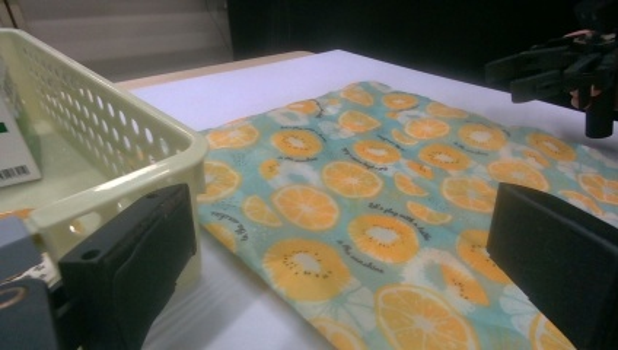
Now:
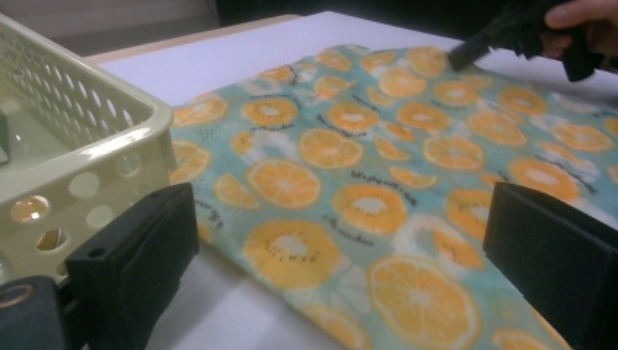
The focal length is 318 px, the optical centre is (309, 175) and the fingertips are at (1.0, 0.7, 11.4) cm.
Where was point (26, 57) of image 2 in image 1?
[68, 85]
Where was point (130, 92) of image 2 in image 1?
[169, 123]
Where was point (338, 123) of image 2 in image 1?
[362, 154]
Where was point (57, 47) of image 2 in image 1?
[96, 76]
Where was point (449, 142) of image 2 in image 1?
[468, 183]
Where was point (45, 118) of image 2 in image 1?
[77, 140]
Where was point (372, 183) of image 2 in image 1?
[388, 215]
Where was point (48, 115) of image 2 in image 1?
[81, 138]
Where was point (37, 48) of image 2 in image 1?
[78, 77]
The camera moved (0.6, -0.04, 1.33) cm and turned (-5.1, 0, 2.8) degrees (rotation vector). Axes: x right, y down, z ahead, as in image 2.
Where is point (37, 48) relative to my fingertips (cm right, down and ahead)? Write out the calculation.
In image 1: (78, 77)
Lens distortion: small
Corrected for the turn = (78, 77) rotated by (5.1, 0, -2.8) degrees = (66, 57)
Disparity in x = 66 - 37 = 29 px
Pixels from centre = 66 - 309 = -243 px
Depth = (focal length * move right - pixels from centre * move ahead) / disparity = (318 * 0.6 - (-243) * 1.33) / 29 = (190.8 - (-323.19)) / 29 = 513.99 / 29 = 17.7 cm
Right of the camera ≈ -15.3 cm
Down from the camera ≈ -7.1 cm
From the fingertips = (right, down, depth) - fingertips = (-15.3, -7.1, 17.7) - (1.0, 0.7, 11.4) = (-16.3, -7.8, 6.3) cm
Would closing now pinch that exact spot? no
